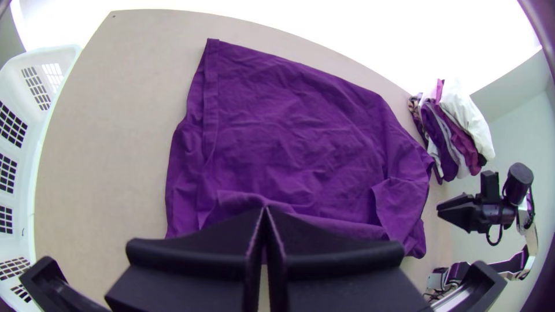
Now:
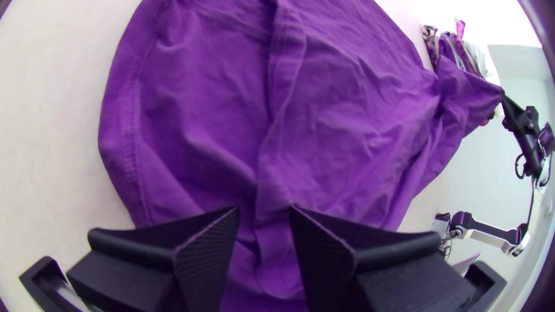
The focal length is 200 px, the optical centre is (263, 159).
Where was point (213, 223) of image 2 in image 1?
on the gripper
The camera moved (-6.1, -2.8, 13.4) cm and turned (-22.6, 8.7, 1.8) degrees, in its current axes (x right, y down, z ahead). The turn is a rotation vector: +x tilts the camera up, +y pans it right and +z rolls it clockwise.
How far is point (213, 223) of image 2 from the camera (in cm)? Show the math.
Match in image 1: it moves with the camera, so can't triangulate
Depth by eye ≈ 6.7 cm
